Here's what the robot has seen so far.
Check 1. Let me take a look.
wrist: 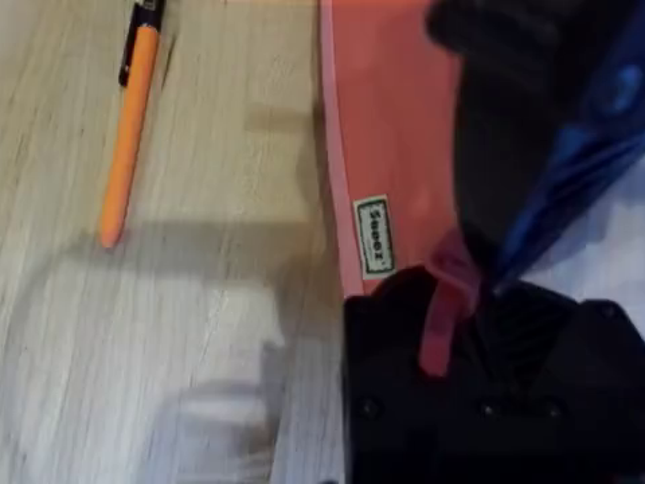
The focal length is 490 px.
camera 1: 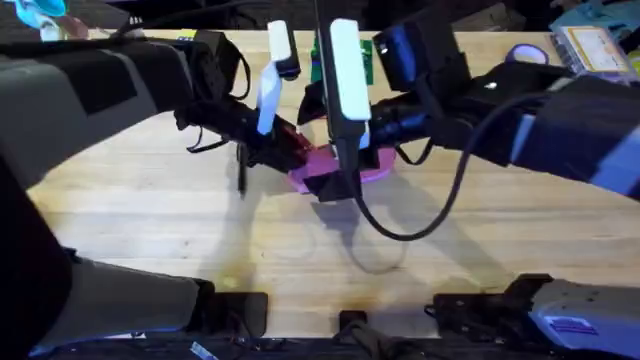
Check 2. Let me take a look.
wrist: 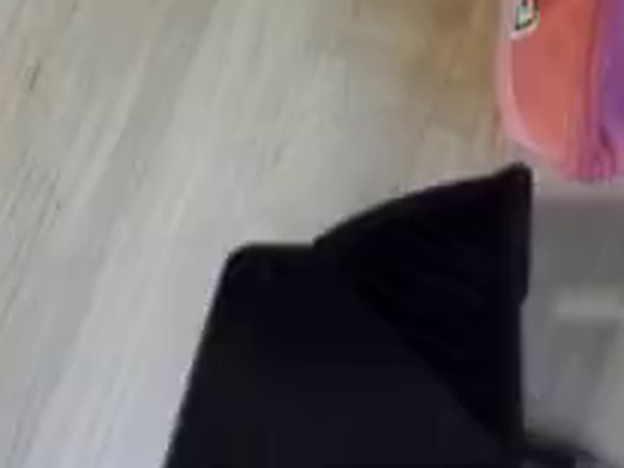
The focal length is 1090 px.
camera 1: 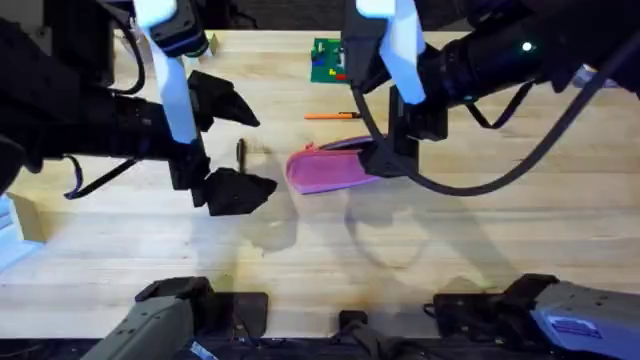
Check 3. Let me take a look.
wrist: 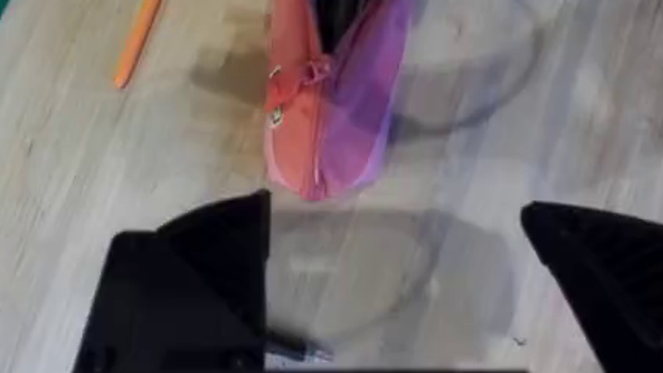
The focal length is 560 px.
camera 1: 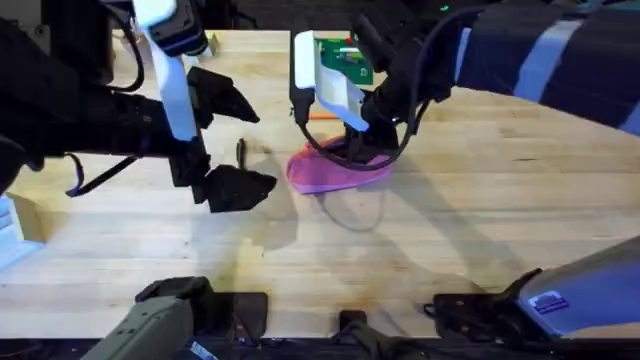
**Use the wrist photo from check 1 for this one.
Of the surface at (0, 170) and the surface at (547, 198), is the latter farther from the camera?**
no

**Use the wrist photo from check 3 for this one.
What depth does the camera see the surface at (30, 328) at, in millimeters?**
377

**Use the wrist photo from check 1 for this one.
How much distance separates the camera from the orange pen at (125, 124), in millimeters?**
250

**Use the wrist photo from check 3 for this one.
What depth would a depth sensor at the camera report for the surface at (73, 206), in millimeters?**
390

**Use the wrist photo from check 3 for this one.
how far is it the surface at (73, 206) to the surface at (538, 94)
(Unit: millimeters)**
338

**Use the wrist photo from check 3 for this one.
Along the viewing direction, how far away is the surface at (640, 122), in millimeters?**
412

